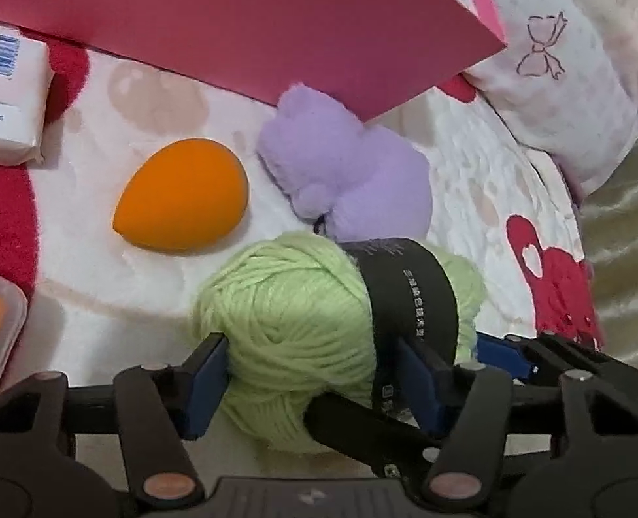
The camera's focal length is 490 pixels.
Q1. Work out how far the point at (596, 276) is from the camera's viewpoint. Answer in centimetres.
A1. 78.8

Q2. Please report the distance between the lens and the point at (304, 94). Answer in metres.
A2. 0.216

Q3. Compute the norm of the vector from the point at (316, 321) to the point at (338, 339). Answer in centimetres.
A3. 0.9

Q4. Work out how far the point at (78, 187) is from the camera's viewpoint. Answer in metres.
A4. 0.157

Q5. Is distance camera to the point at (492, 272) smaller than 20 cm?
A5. no

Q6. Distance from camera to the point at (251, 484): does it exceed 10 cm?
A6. no

